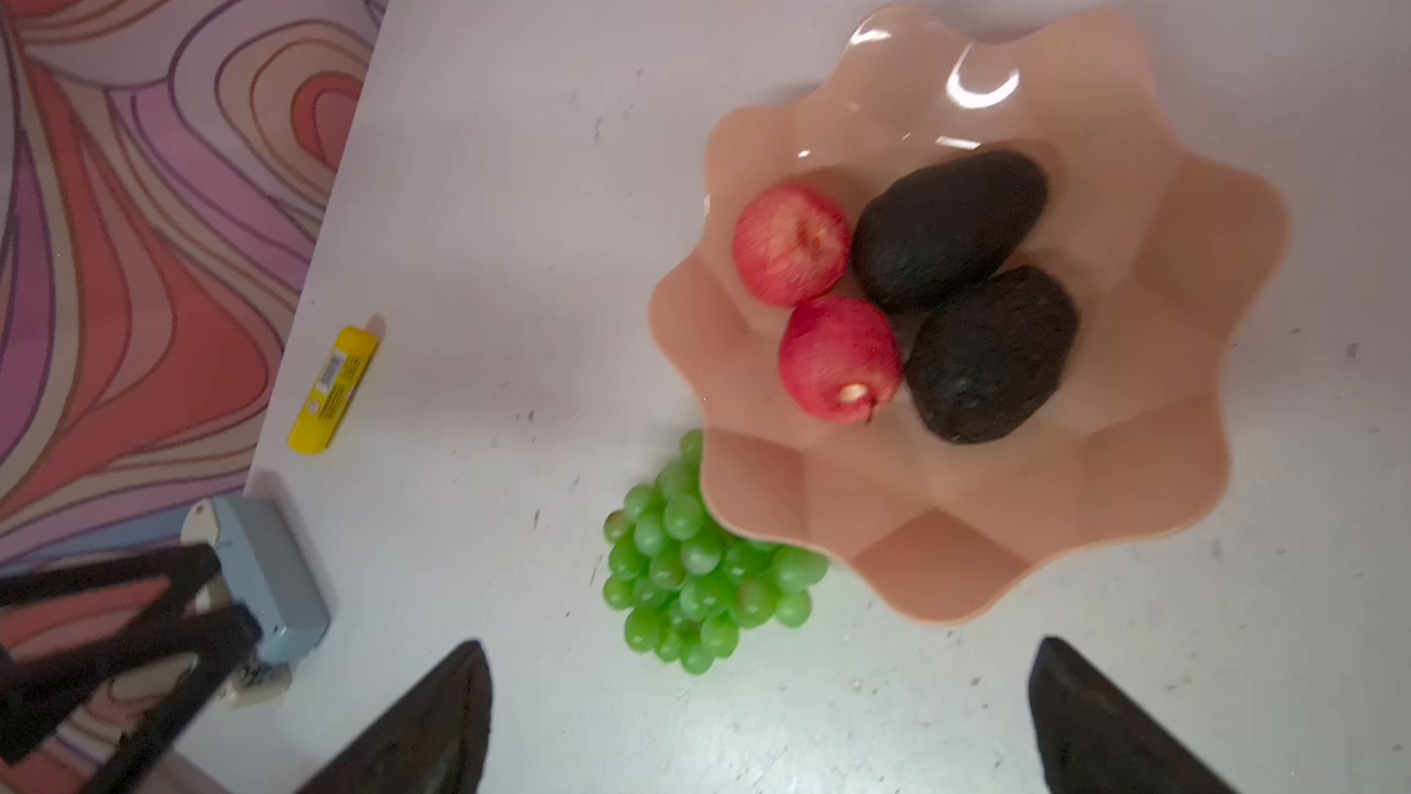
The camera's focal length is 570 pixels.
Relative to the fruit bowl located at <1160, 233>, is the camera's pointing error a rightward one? no
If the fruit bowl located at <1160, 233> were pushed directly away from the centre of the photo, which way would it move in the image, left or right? right
